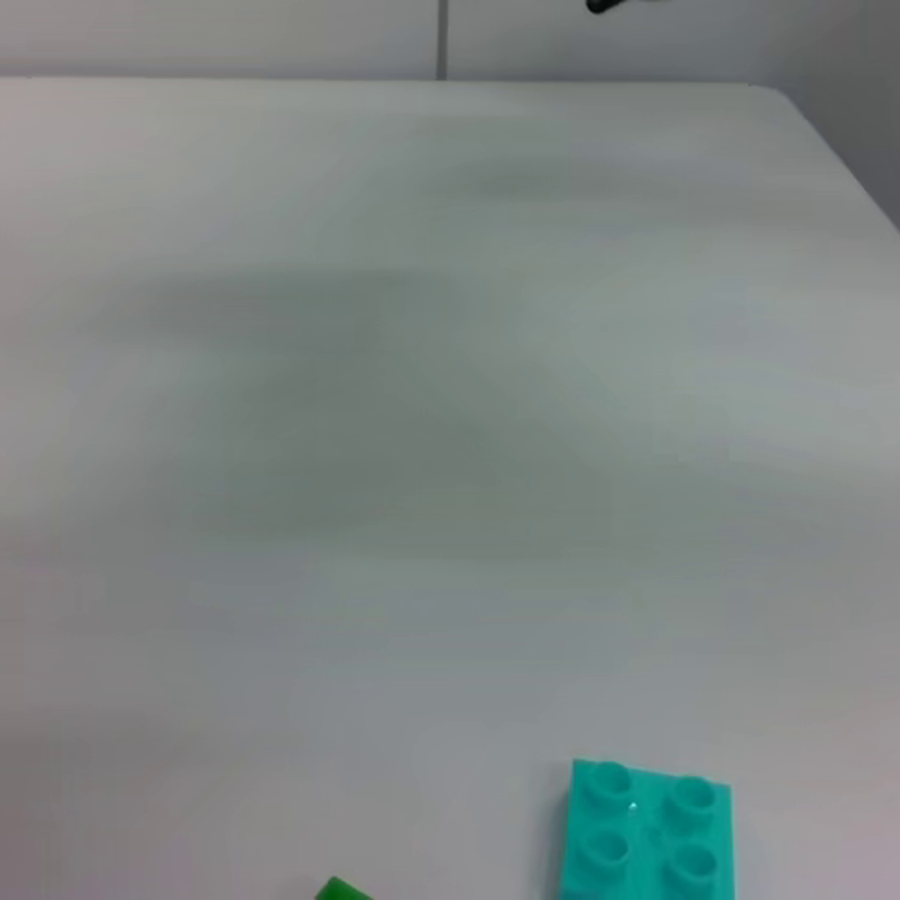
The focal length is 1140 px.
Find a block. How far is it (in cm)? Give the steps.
Location: (647, 833)
Edge pixels: (567, 829), (732, 829)
Span in pixels = 732 − 567 = 165 px
True span ≈ 3.1 cm
Distance from the camera = focal length × true span / span in pixels = 1140 × 3.1 / 165 = 21.4 cm
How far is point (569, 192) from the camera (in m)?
0.529
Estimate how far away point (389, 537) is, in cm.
31.3
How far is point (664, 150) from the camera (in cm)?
57.6
